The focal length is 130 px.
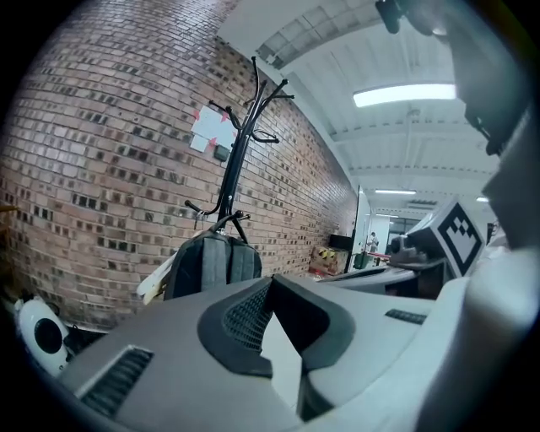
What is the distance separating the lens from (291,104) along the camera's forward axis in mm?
1174

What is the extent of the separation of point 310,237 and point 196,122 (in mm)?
1745

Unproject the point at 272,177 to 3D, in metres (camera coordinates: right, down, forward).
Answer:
(0.011, -0.337, 1.094)

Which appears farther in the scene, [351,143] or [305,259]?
[351,143]

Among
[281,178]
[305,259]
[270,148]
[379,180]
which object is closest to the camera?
[270,148]

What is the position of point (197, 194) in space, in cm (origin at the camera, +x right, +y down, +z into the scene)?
(-43.4, -12.7, 69.2)

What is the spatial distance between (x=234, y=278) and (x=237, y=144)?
45.6 cm

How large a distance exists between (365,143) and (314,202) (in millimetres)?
1939

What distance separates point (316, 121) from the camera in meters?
1.593

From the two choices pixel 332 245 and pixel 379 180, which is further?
pixel 379 180

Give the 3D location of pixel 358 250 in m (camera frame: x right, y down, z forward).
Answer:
(1.139, 0.451, 1.446)

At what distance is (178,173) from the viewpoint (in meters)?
0.599

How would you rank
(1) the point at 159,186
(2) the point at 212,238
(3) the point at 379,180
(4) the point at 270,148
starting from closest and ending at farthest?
1. (2) the point at 212,238
2. (1) the point at 159,186
3. (4) the point at 270,148
4. (3) the point at 379,180

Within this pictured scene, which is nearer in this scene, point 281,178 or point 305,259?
point 281,178

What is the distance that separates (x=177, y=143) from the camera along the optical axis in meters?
0.562

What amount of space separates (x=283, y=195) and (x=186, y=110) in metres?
1.008

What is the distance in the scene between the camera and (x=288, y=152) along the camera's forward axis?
1.215m

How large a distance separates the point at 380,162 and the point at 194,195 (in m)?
3.880

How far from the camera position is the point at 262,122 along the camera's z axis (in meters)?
0.945

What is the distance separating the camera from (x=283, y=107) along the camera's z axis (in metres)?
1.088

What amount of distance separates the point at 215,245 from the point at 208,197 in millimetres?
529

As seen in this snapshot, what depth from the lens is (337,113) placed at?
1.599 m

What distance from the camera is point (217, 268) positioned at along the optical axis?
285 millimetres
